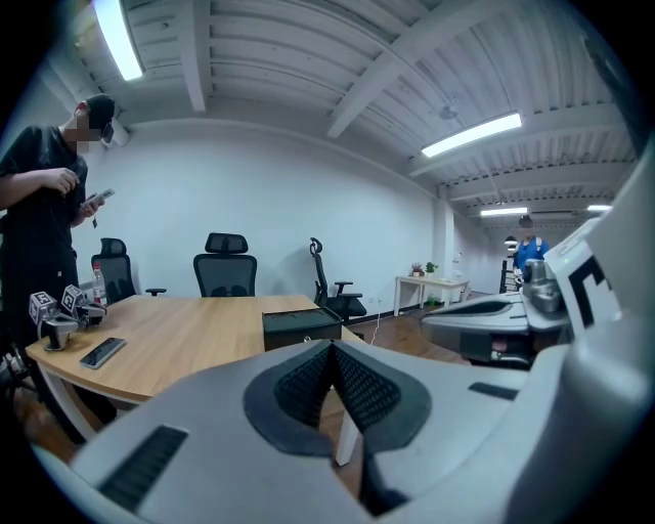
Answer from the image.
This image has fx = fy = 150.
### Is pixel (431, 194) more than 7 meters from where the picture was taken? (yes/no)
no

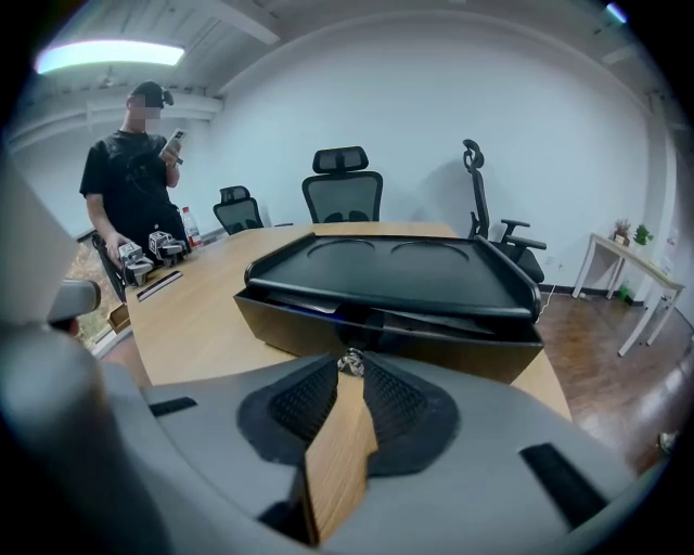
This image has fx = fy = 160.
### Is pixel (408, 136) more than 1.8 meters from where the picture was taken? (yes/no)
no

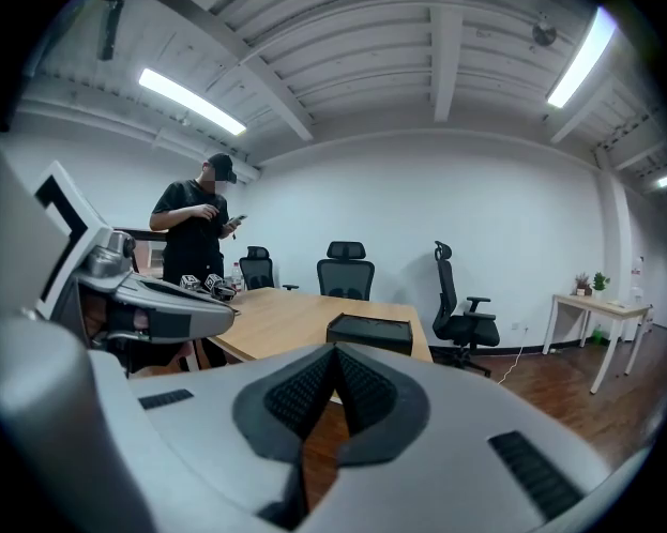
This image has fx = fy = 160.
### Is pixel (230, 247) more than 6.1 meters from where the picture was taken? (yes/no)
no

